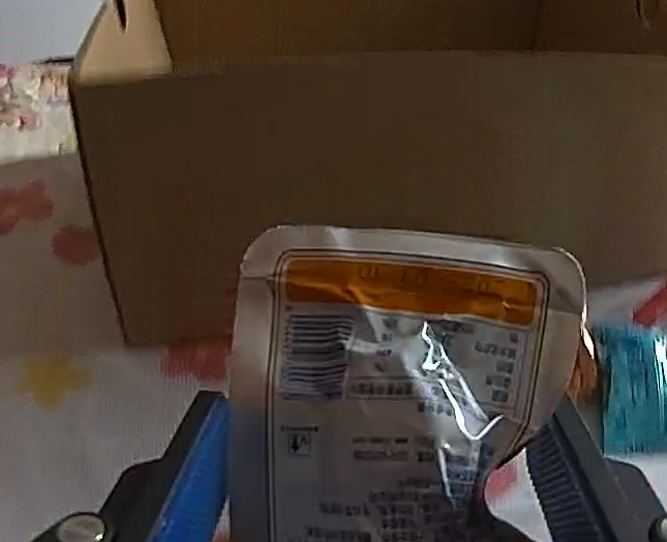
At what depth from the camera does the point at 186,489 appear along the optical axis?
0.293 feet

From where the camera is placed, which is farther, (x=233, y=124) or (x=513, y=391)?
(x=233, y=124)

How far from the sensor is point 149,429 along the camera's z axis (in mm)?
221

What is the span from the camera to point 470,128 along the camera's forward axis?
0.210 m

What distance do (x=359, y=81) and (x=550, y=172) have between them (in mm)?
88

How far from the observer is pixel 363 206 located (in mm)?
224

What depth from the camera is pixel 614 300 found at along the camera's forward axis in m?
0.278

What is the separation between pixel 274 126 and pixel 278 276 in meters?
0.092

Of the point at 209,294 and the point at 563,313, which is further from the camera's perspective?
the point at 209,294

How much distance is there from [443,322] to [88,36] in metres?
0.171

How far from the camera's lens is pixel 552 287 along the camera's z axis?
0.357 ft

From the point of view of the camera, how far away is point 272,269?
0.385 feet

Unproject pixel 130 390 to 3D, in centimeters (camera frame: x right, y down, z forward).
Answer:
(-7.9, 4.6, 23.5)

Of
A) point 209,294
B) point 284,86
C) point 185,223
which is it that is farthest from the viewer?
point 209,294

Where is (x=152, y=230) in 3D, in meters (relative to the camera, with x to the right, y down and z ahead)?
(-0.062, -0.014, 0.213)

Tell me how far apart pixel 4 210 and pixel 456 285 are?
30.1 centimetres

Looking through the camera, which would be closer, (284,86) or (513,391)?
(513,391)

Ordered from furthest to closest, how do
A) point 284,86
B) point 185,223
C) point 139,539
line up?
1. point 185,223
2. point 284,86
3. point 139,539

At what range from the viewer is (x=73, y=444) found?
213 mm

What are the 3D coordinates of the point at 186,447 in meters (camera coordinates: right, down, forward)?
(-0.024, 0.028, 0.098)

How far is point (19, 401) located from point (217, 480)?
0.528ft

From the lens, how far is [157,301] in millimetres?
235

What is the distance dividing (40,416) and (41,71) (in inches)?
39.60
